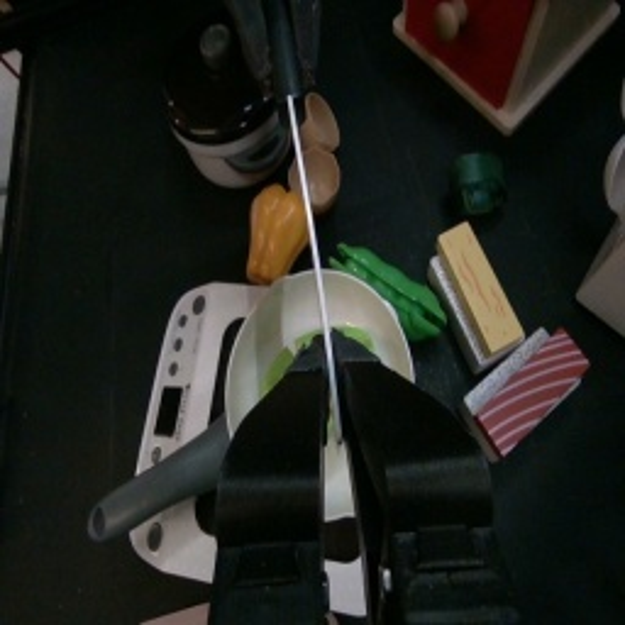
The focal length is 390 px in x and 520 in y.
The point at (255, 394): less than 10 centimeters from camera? Nope.
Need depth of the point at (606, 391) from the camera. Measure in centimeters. 26.3 centimeters.
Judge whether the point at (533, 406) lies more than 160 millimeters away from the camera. Yep.
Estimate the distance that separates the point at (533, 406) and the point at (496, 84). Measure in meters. 0.212 meters.
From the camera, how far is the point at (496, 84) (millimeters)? 329 millimeters.
